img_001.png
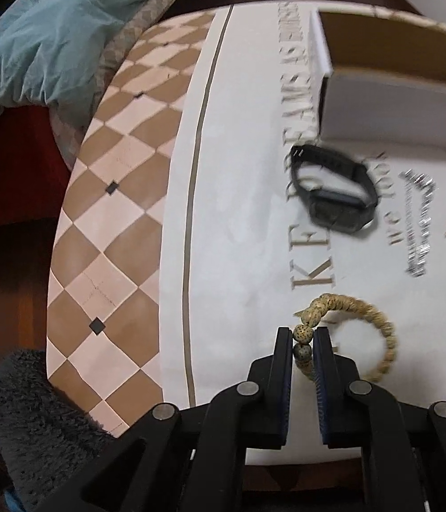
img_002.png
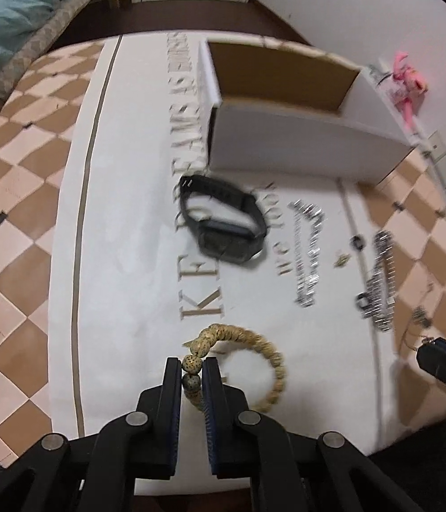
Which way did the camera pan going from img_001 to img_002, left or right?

right

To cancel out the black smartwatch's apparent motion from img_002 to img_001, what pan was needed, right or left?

right

